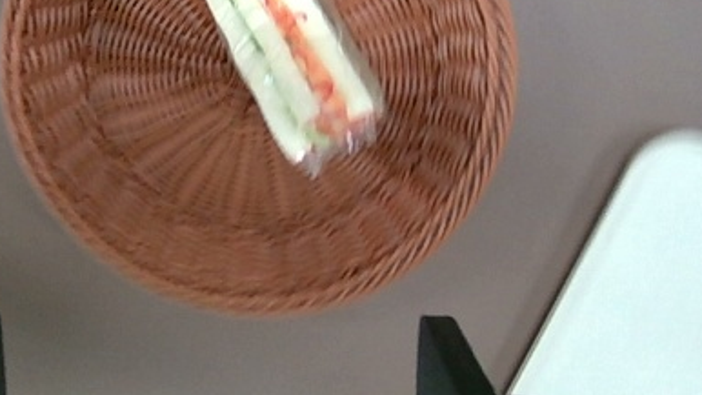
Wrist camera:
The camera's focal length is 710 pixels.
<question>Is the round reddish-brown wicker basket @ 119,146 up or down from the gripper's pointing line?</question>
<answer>down</answer>
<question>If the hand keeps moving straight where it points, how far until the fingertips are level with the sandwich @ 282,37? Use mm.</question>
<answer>about 194mm</answer>
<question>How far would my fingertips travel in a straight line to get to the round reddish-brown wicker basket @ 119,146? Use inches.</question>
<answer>about 12.2in</answer>
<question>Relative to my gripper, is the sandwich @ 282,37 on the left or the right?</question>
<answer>right</answer>
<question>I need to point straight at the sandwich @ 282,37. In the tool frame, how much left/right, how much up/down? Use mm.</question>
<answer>right by 20mm / up by 51mm</answer>
